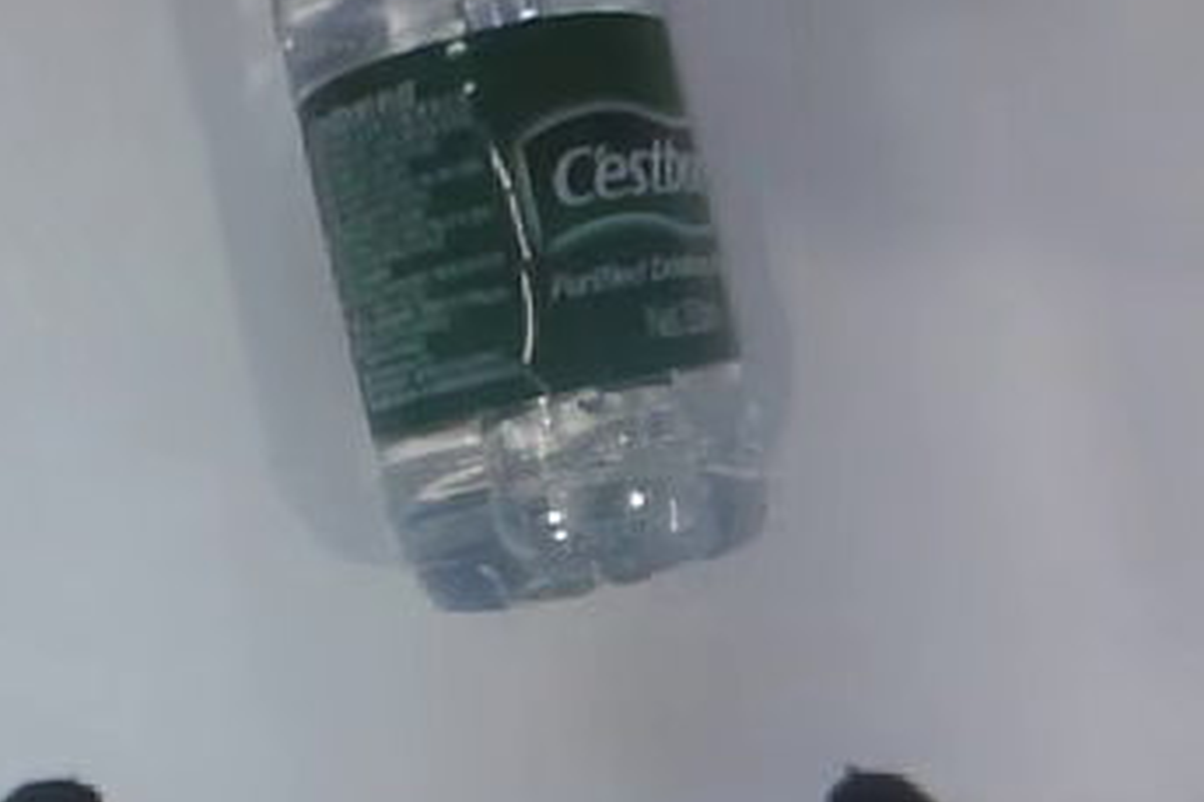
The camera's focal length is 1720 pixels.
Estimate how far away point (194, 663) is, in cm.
29.7
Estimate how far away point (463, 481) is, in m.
0.25
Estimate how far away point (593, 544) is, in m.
0.25
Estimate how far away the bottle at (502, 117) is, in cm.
25.8
